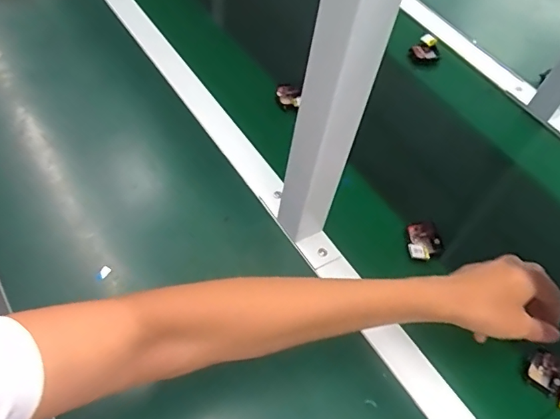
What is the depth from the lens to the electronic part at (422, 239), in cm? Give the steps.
Opposite edges: (424, 221), (424, 261)
True size across the view ≈ 4.6 cm
Size in the image = 261 - 221 = 40 px
Focal length ≈ 470 px
Depth = focal length * true size / size in the image = 470 * 4.6 / 40 = 54.0 cm
